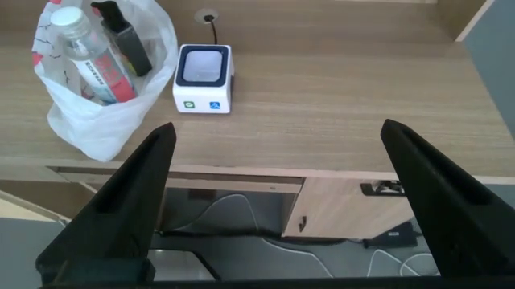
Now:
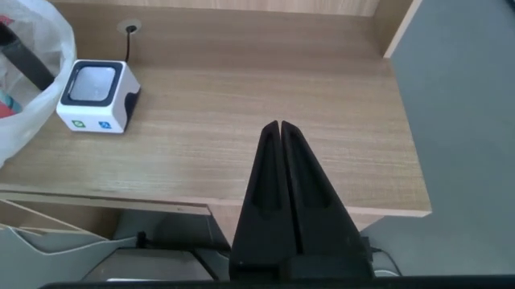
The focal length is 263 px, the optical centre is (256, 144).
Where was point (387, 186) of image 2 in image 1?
[485, 157]
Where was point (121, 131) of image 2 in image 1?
[227, 111]
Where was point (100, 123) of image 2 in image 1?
[210, 103]
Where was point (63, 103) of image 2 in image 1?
[179, 84]
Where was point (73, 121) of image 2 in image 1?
[185, 102]
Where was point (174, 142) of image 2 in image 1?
[278, 121]
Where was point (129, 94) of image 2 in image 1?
[231, 76]
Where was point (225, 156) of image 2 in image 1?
[330, 132]
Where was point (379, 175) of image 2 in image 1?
[475, 147]
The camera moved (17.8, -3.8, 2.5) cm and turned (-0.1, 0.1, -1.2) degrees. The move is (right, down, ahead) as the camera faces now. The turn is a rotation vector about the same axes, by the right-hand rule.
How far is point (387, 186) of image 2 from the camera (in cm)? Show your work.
Same point in image 1: (485, 157)
Lens distortion: small
Corrected for the turn = (485, 157) rotated by (0.1, -0.1, 1.2) degrees = (484, 161)
Parallax in x = 484 − 387 = 97 px
Pixels from centre = 484 − 256 = 228 px
Depth = (focal length × move right − pixels from centre × move ahead) ÷ parallax = (263 × 17.8 − 228 × 2.5) ÷ 97 = (4681.4 − 570) ÷ 97 = 4111.4 ÷ 97 = 42.4 cm
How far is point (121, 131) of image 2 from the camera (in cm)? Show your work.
Same point in image 1: (227, 111)
Lens distortion: small
Corrected for the turn = (227, 111) rotated by (0.1, -0.1, 1.2) degrees = (227, 110)
Parallax in x = 227 − 121 = 106 px
Pixels from centre = 227 − 256 = -29 px
Depth = (focal length × move right − pixels from centre × move ahead) ÷ parallax = (263 × 17.8 − (-29) × 2.5) ÷ 106 = (4681.4 − (-72.5)) ÷ 106 = 4753.9 ÷ 106 = 44.8 cm
